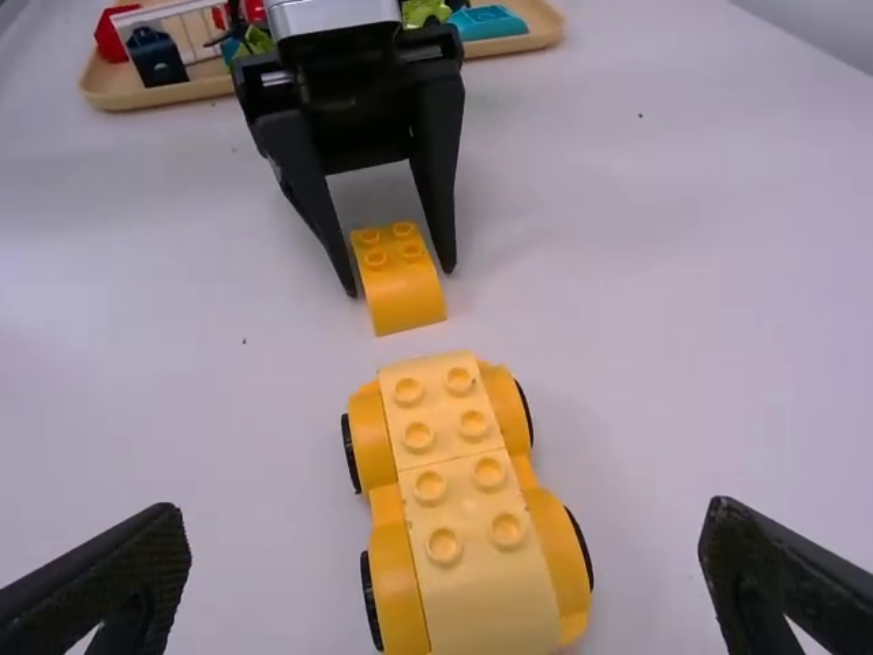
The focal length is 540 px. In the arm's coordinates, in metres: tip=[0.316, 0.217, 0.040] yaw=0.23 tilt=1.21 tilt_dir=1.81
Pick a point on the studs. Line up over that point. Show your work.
Studs: pixel (444, 545)
Where the gripper would land: (448, 606)
Gap right in the picture ≈ -0.001 m
Gap up in the picture ≈ 0.015 m
Picture right, in the arm's axes = (cos(yaw), sin(yaw)) = (cos(0.23), sin(0.23)) = (0.974, 0.228)
Picture up, in the arm's axes = (-sin(yaw), cos(yaw)) = (-0.228, 0.974)
Move = gap right × picture right + gap up × picture up = -0.001 × (0.974, 0.228) + 0.015 × (-0.228, 0.974) = (-0.004, 0.014) m
Goal = tip + move = (0.316, 0.217) + (-0.004, 0.014) = (0.312, 0.231) m
Length of the move = √((-0.004)² + 0.014²) = 0.015 m
Lined up before moving (within 0.02 m)? 0.015 < 0.02, so yes
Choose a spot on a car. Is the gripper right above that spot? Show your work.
Car: pixel (457, 478)
Where the gripper would land: (448, 606)
Gap right in the picture ≈ 0.002 m
Gap up in the picture ≈ 0.032 m
Picture right, in the arm's axes = (cos(yaw), sin(yaw)) = (cos(0.23), sin(0.23)) = (0.974, 0.228)
Picture up, in the arm's axes = (-sin(yaw), cos(yaw)) = (-0.228, 0.974)
Move = gap right × picture right + gap up × picture up = 0.002 × (0.974, 0.228) + 0.032 × (-0.228, 0.974) = (-0.005, 0.032) m
Goal = tip + move = (0.316, 0.217) + (-0.005, 0.032) = (0.311, 0.249) m
Length of the move = √((-0.005)² + 0.032²) = 0.032 m
Lined up (within 0.02 m)? 0.032 ≥ 0.02, so no
